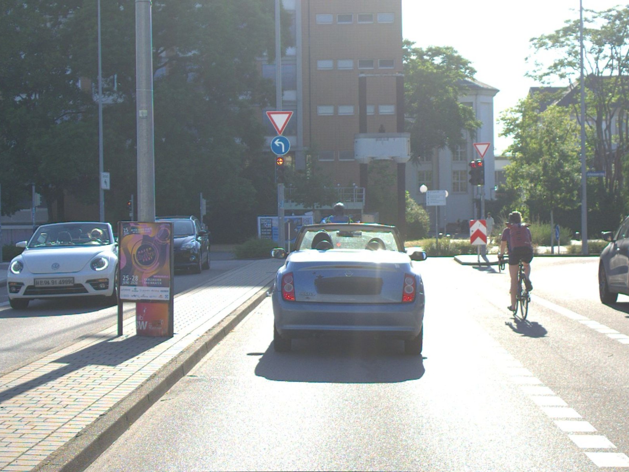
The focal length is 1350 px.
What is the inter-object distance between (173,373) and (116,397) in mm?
1411

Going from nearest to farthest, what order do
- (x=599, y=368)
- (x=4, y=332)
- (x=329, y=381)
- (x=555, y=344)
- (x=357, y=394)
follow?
(x=357, y=394)
(x=329, y=381)
(x=599, y=368)
(x=555, y=344)
(x=4, y=332)

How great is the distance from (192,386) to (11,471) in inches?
174

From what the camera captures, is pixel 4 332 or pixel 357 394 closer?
pixel 357 394

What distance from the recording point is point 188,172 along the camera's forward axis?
79097mm

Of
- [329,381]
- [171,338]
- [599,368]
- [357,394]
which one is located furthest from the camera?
[171,338]

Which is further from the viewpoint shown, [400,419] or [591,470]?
[400,419]

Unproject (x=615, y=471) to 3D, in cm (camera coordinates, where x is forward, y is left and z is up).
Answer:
(812, -181, -140)

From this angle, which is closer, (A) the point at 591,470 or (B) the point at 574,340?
(A) the point at 591,470

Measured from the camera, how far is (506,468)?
819cm

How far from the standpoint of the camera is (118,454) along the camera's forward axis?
330 inches

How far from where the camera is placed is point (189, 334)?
15.2m

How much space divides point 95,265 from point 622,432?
45.9 ft

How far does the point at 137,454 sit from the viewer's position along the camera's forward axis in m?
8.43

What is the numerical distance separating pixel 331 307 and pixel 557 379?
2.48 meters

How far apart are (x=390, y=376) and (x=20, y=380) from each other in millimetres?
3664

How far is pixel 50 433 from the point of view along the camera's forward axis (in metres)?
8.43

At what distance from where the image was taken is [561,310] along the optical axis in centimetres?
2175

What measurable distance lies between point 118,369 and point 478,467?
4563mm

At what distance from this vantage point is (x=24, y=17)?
7836 centimetres

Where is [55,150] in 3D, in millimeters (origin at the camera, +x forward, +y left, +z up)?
(77022, 14839, 4842)

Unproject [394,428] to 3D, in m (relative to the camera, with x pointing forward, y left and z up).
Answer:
(9.71, -0.58, -1.37)

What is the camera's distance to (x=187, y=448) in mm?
8733
